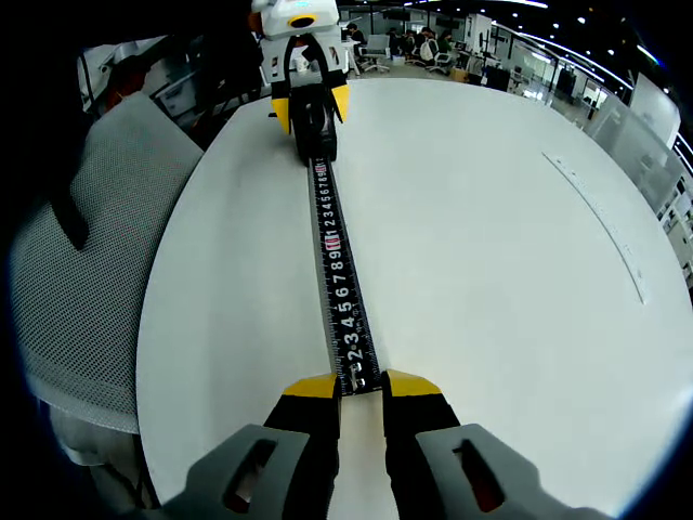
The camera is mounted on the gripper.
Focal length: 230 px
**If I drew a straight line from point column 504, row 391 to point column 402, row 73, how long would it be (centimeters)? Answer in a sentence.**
Between point column 504, row 391 and point column 402, row 73, the distance is 471.3 centimetres.

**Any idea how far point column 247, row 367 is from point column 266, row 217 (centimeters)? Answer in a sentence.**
In the real scene, point column 247, row 367 and point column 266, row 217 are separated by 13.4 centimetres, point to point.

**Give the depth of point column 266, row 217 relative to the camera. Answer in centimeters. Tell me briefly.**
The depth of point column 266, row 217 is 20.1 centimetres.

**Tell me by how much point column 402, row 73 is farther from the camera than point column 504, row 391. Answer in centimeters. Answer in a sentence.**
The distance from the camera to point column 402, row 73 minus the distance to point column 504, row 391 comes out to 293.4 centimetres.

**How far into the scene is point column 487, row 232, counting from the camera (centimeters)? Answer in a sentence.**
In camera coordinates, point column 487, row 232 has a depth of 17.7 centimetres.

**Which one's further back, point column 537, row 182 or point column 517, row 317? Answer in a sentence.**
Of point column 537, row 182 and point column 517, row 317, the more remote from the camera is point column 537, row 182.

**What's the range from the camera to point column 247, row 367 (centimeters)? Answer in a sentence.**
Point column 247, row 367 lies at roughly 13.1 centimetres from the camera.

